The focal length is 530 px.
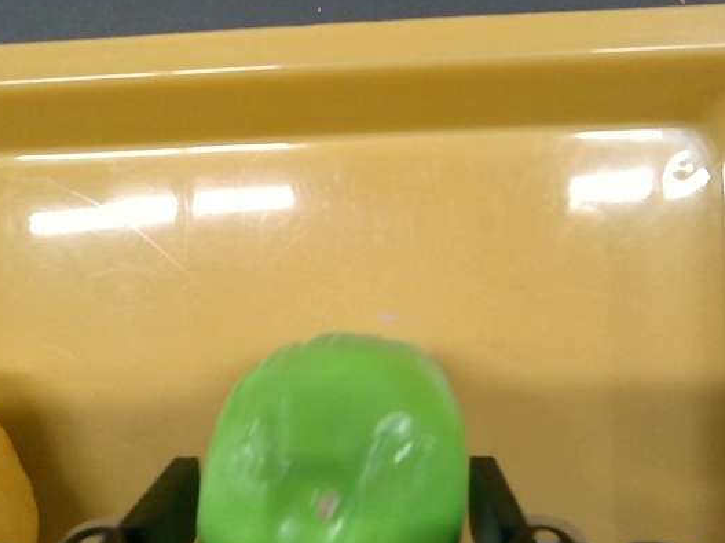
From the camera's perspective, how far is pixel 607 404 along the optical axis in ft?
0.57

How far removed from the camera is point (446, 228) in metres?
0.18

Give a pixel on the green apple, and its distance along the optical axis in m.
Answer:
[334,473], 0.117 m

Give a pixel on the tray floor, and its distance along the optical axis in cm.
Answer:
(329, 238), 18.2 cm

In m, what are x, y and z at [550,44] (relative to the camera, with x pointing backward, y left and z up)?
(-0.161, -0.056, 0.067)

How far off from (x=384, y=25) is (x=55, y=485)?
0.618 ft

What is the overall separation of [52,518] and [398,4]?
216mm

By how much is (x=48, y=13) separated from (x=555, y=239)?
196 mm

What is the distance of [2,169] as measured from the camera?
190 millimetres

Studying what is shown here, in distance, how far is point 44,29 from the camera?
19.2 centimetres

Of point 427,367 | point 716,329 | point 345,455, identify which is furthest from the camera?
point 716,329

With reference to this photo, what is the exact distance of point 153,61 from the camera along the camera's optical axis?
0.16m

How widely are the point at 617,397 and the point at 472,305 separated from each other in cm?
5.6

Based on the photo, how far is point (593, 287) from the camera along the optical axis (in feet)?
0.58

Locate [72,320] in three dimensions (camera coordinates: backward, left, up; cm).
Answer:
(-18.4, 10.2, -1.7)

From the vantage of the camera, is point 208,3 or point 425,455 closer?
point 425,455

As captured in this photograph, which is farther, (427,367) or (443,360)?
(443,360)

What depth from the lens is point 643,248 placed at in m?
0.18

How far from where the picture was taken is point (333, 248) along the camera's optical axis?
0.18 meters
